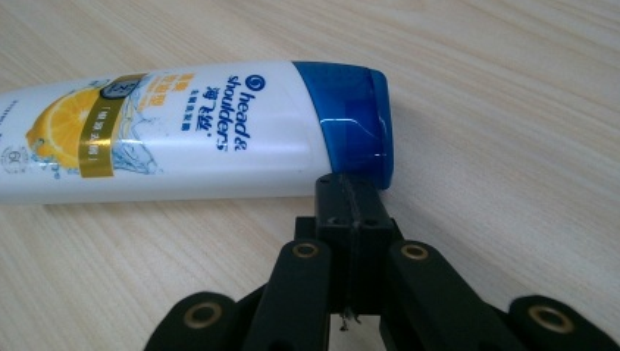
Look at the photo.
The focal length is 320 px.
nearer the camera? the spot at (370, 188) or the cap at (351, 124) the spot at (370, 188)
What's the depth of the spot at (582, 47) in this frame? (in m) 0.137 m
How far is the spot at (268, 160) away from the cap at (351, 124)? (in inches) 1.2 in
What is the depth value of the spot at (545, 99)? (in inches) 5.2 in
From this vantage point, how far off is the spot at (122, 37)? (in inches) 7.3 in
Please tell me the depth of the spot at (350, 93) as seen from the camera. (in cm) 10.9 cm
